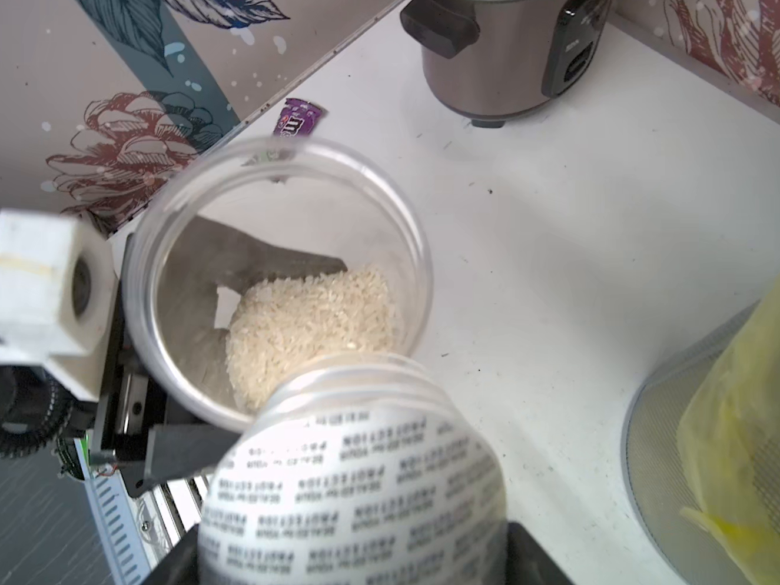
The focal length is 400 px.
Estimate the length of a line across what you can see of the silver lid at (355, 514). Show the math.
Physical span ≈ 6.4 cm
Edge pixels: (202, 514), (505, 514)
Span in pixels = 505 - 202 = 303 px
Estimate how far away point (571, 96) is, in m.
0.48
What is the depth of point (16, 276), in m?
0.10
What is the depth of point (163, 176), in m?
0.65
